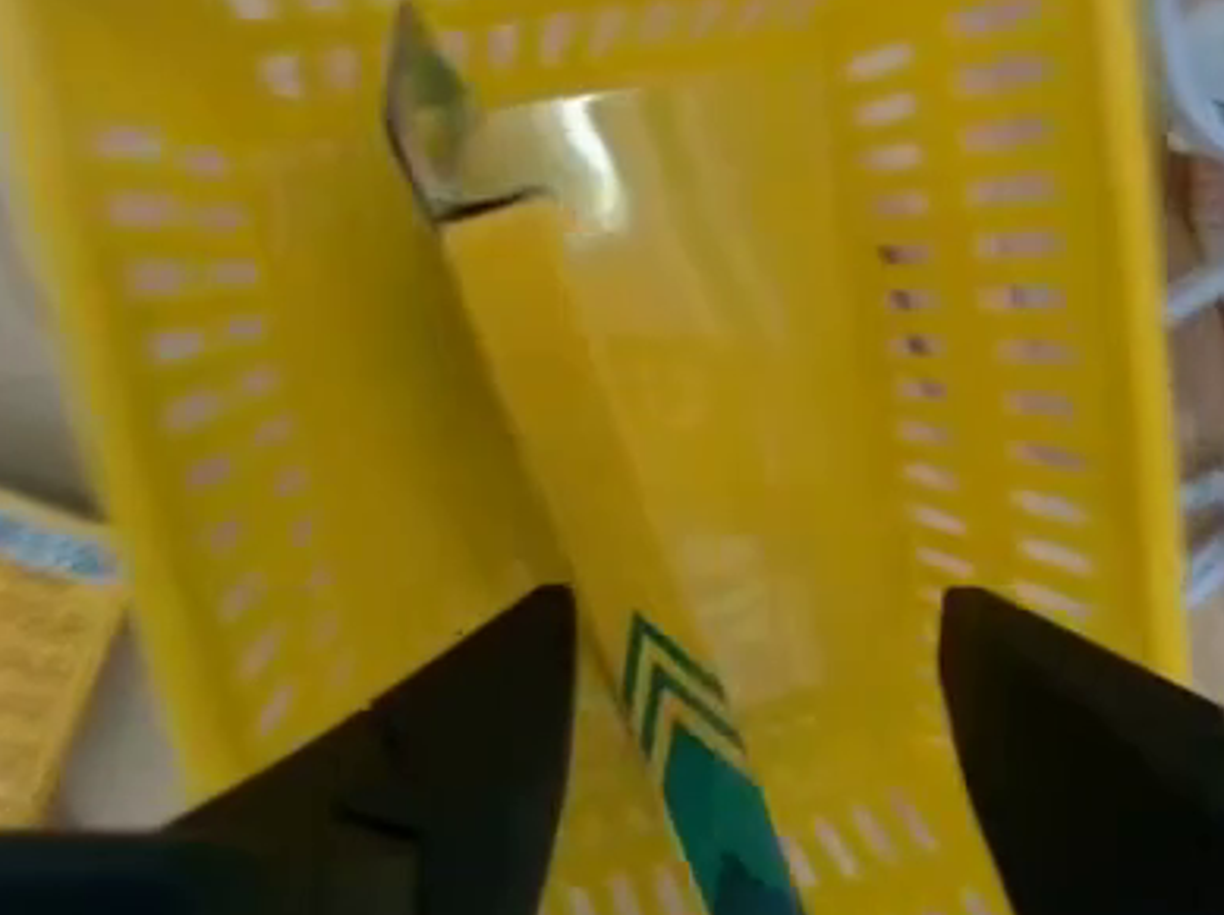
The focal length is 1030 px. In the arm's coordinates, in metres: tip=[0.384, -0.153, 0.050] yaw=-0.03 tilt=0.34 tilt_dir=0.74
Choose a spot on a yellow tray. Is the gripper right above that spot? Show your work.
Yellow tray: pixel (980, 353)
Going straight down, the gripper lands at: (648, 528)
Gap right in the image ≈ 0.041 m
Gap up in the image ≈ 0.028 m
Image right, in the arm's axes = (cos(yaw), sin(yaw)) = (cos(-0.03), sin(-0.03)) = (1.000, -0.030)
Image up, in the arm's axes = (-sin(yaw), cos(yaw)) = (0.030, 1.000)
Move = gap right * image right + gap up * image up = 0.041 * (1.000, -0.030) + 0.028 * (0.030, 1.000) = (0.042, 0.027) m
Goal = tip + move = (0.384, -0.153) + (0.042, 0.027) = (0.426, -0.126) m
Length of the move = sqrt(0.042^2 + 0.027^2) = 0.050 m
Lined up (within 0.02 m)? 0.050 >= 0.02, so no
